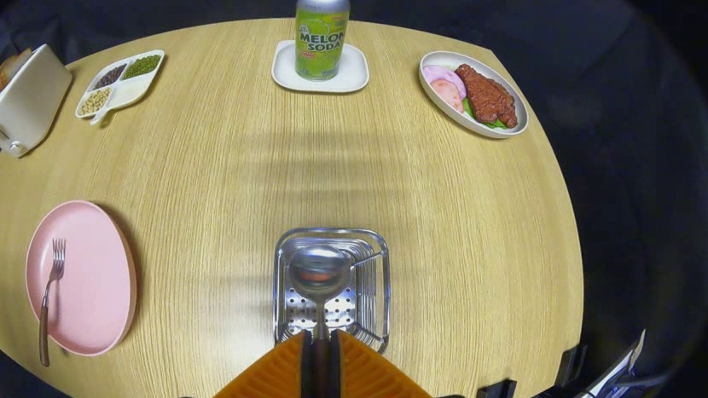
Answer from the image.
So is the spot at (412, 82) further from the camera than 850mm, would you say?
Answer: no
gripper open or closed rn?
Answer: The gripper is closed on a handle.
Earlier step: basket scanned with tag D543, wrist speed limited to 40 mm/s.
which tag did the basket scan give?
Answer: The basket's tag was D543.
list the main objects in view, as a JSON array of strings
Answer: ["melon soda can", "white tray under the can", "white divided dish", "oval plate of food", "pink plate", "fork", "metal basket", "spoon", "white appliance", "wooden table"]
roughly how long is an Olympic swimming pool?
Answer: 50 metres
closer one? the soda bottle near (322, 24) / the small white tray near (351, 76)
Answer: soda bottle
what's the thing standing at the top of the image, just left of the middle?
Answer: It's a green and silver can of melon soda.
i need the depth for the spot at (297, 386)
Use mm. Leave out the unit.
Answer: 79
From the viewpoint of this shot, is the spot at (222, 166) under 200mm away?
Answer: no
